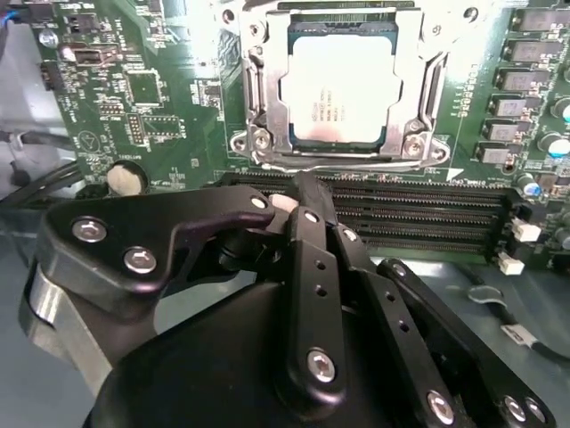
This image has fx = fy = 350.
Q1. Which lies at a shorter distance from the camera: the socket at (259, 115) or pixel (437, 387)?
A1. Going with pixel (437, 387).

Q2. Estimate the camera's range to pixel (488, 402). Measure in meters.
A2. I'd say 0.080 meters.

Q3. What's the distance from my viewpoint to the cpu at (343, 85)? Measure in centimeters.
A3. Somewhere near 14.7 centimeters.

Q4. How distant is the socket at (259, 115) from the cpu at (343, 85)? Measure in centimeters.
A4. Close to 4.0 centimeters.

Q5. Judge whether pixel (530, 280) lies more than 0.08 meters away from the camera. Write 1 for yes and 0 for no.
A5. 1

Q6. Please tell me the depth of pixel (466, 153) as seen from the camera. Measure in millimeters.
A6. It's roughly 161 millimeters from the lens.

